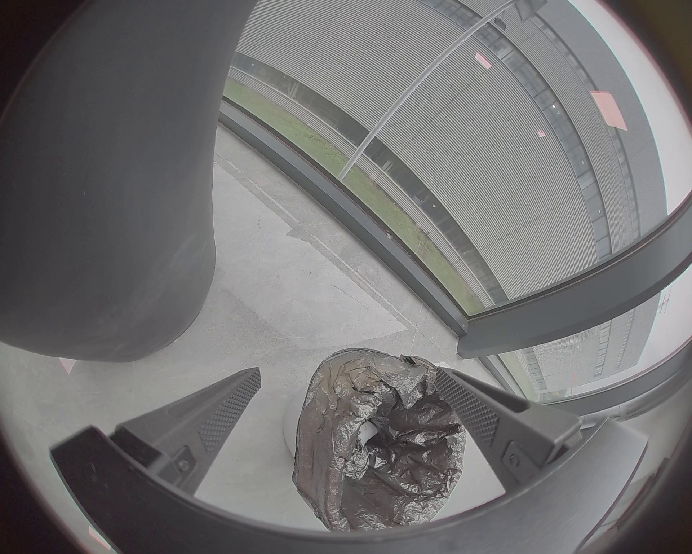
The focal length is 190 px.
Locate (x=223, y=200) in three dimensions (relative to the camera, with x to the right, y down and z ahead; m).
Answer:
(-0.274, -0.174, 0.361)

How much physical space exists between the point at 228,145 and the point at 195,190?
0.475 meters

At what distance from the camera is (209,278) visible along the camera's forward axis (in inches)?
10.40

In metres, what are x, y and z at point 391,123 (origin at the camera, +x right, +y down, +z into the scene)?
(0.120, -0.402, 0.399)

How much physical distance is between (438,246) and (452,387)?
578 millimetres

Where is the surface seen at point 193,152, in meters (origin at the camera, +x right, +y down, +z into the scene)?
(-0.108, -0.089, 0.094)

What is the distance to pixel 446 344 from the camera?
0.603 m

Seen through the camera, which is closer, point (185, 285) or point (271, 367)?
point (185, 285)

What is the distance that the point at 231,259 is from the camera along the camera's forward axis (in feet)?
1.092

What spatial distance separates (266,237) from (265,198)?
0.114 m

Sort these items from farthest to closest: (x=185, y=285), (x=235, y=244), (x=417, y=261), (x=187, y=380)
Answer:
(x=417, y=261), (x=235, y=244), (x=187, y=380), (x=185, y=285)

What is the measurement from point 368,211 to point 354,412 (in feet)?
1.727

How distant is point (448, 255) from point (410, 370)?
509mm

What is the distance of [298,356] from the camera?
1.133 feet

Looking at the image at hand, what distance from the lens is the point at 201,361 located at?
0.819 ft

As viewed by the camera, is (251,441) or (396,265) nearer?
(251,441)

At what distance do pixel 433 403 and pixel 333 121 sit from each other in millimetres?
687

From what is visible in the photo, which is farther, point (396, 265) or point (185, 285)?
point (396, 265)

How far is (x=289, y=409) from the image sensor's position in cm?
30.1

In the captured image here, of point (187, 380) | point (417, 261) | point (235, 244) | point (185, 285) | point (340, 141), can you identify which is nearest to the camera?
point (185, 285)

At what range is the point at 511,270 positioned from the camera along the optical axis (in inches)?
20.21

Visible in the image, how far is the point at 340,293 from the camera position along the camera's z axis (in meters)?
0.445

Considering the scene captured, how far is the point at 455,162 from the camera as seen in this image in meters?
0.404
